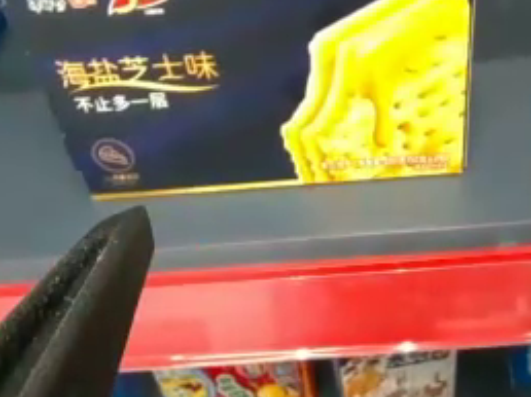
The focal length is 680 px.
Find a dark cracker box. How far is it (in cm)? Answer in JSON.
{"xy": [250, 46], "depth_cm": 24.4}
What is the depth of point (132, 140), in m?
0.271
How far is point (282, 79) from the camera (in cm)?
25.4
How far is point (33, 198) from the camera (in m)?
0.293
